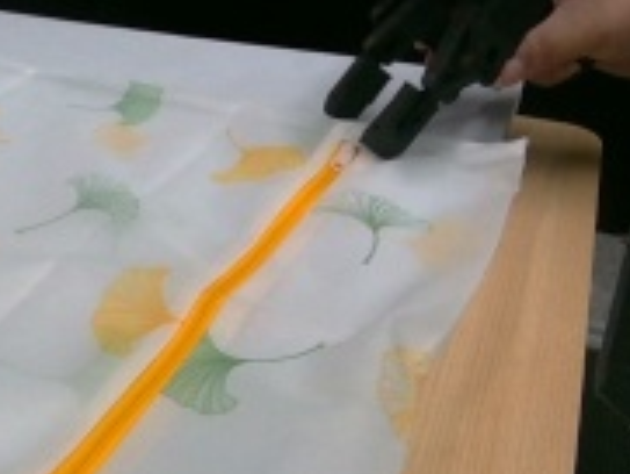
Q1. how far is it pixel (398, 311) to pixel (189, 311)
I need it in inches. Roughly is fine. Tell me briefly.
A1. 3 inches or so.

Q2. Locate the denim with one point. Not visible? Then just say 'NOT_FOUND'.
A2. NOT_FOUND

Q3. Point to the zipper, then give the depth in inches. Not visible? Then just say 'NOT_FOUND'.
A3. (123, 402), 10 inches

